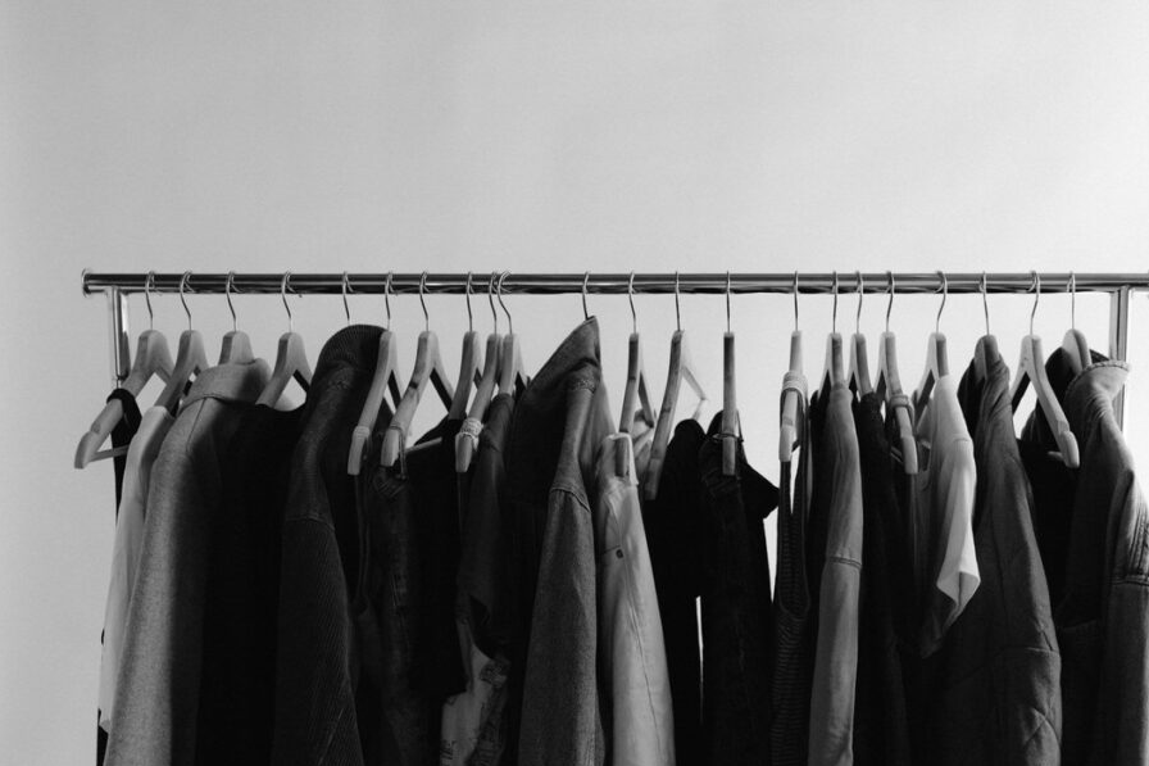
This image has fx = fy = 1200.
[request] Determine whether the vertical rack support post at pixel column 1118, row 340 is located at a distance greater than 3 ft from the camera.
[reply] Yes
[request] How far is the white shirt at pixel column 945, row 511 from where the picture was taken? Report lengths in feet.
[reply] 3.9 ft
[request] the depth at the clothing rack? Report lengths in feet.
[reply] 4.4 ft
